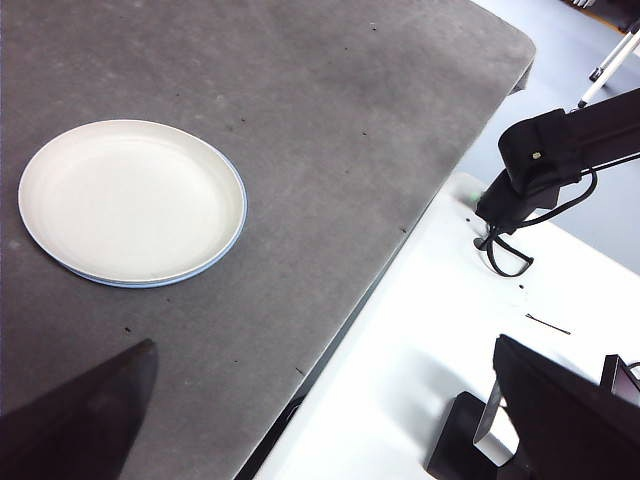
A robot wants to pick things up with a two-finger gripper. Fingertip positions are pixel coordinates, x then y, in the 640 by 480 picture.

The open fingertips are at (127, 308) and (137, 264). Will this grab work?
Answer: Yes

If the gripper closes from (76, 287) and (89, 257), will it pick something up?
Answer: Yes

